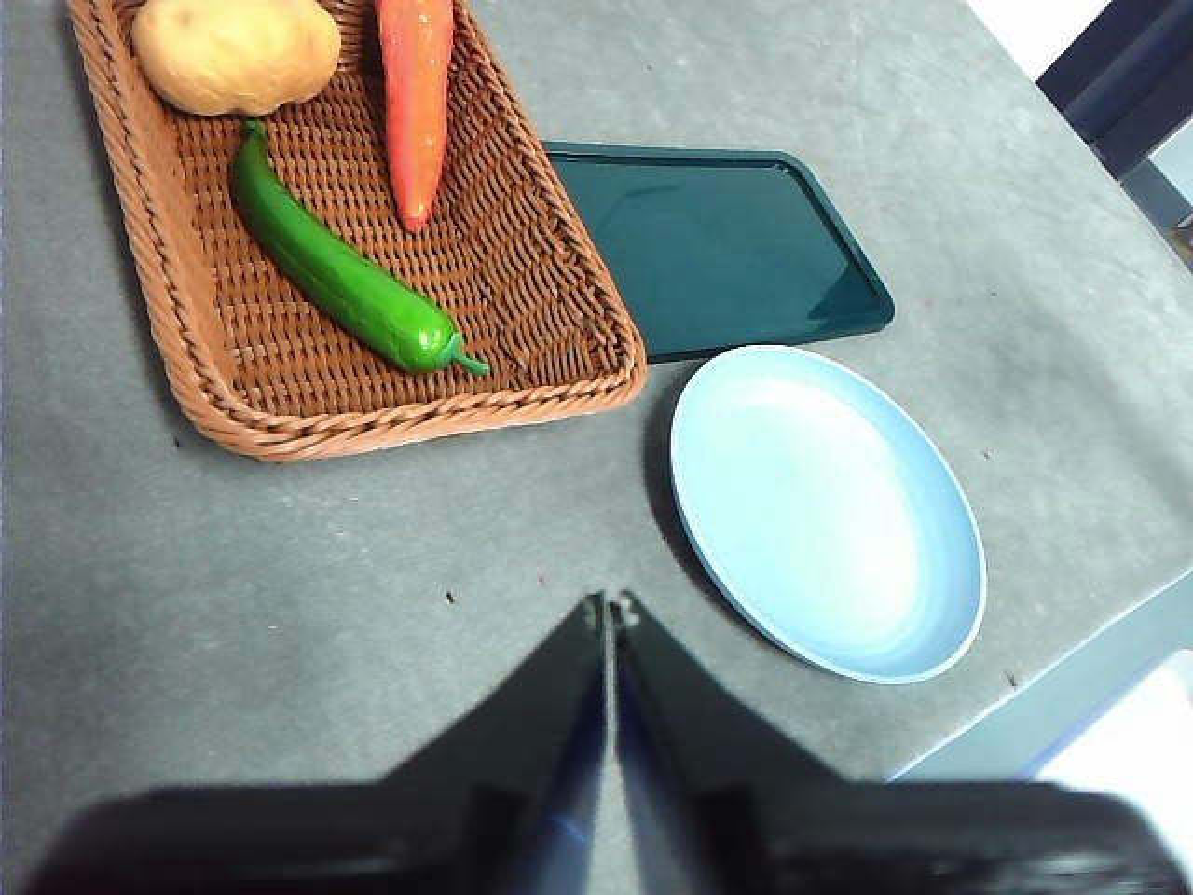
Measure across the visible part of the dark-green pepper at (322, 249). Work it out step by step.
Physical span ≈ 14.0 cm
Endpoints: (235, 159), (440, 370)
Apparent span = √((440 - 235)² + (370 - 159)²) = 294 px
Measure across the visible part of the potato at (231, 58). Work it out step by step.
Physical span ≈ 9.0 cm
Endpoints: (138, 58), (338, 58)
Apparent span = 338 - 138 = 200 px
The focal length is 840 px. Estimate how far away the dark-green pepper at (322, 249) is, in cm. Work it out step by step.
Distance = focal length · physical span / apparent span = 840 · 14.0 / 294 = 40.0 cm
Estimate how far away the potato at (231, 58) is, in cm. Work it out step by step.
Distance = focal length · physical span / apparent span = 840 · 9.0 / 200 = 37.8 cm
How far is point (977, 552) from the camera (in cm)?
47.8
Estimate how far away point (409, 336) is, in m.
0.360
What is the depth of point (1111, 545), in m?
0.582
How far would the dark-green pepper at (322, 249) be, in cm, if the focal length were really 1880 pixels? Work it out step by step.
Distance = focal length · physical span / apparent span = 1880 · 14.0 / 294 = 89.5 cm
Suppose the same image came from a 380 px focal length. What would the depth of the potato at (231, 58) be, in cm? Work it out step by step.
Distance = focal length · physical span / apparent span = 380 · 9.0 / 200 = 17.1 cm
